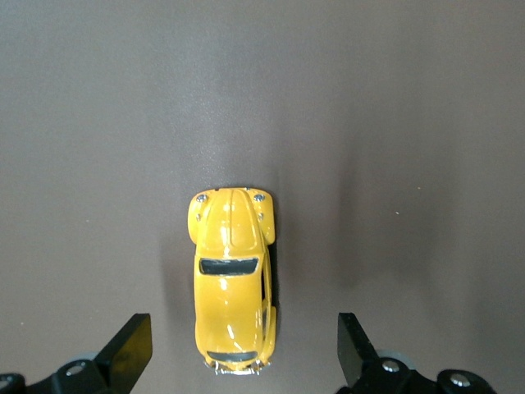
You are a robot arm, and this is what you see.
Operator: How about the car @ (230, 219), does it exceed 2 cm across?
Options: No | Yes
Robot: Yes
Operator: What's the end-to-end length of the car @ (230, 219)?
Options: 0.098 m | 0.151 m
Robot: 0.098 m
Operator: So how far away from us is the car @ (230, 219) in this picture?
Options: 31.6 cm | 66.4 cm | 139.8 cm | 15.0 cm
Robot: 15.0 cm
